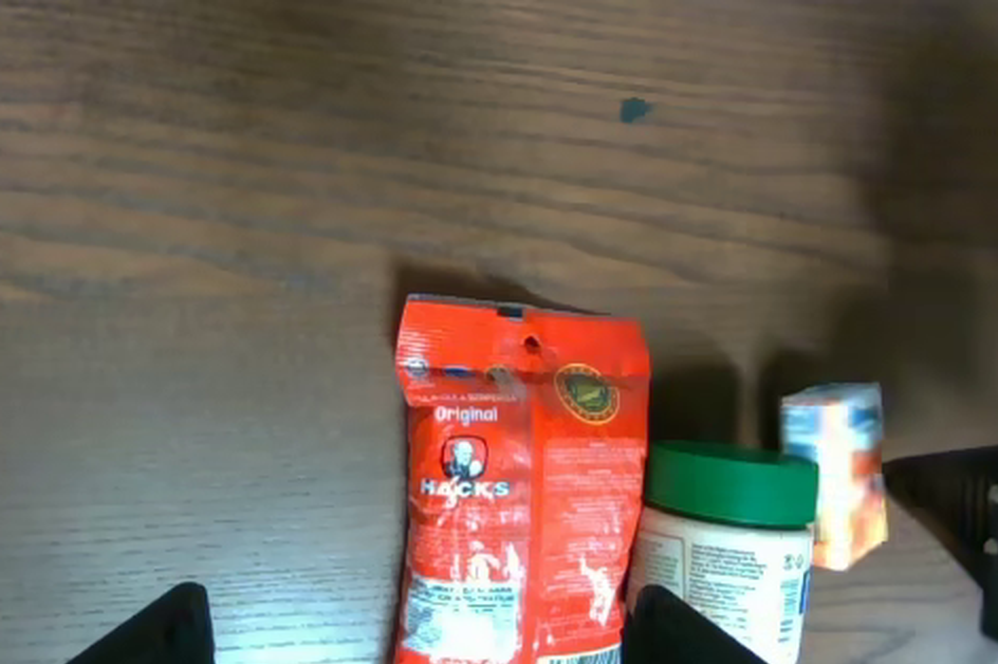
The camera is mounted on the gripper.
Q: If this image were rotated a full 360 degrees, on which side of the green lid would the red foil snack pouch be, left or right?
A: Left.
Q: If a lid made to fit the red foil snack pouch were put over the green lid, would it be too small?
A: No.
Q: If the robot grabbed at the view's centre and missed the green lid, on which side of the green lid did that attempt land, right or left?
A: Left.
